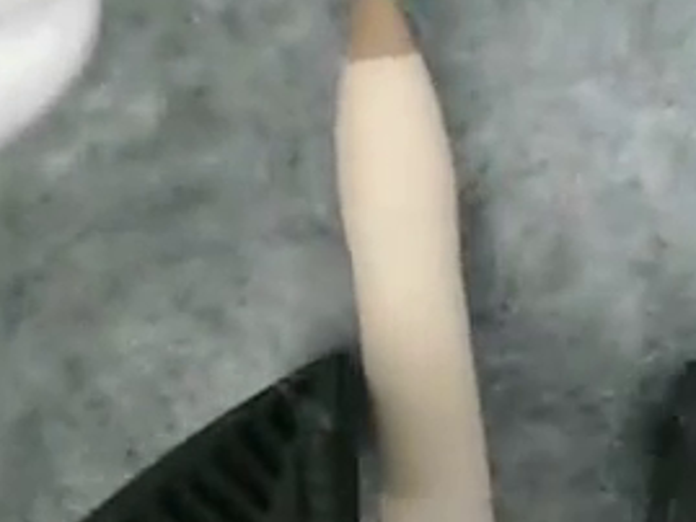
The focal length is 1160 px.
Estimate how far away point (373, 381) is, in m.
0.115
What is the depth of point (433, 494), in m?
0.114
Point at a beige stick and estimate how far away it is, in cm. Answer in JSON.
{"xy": [410, 290], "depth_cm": 11.0}
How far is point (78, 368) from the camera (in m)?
0.117
